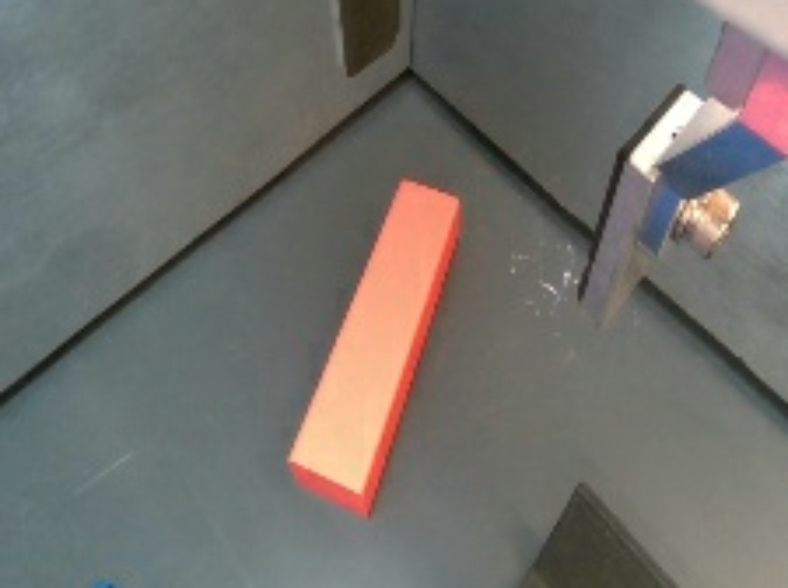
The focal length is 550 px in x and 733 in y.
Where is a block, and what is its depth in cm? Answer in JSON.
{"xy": [341, 449], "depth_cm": 26.7}
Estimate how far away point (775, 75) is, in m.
0.083
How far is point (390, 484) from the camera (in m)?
0.286
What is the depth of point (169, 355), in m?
0.320
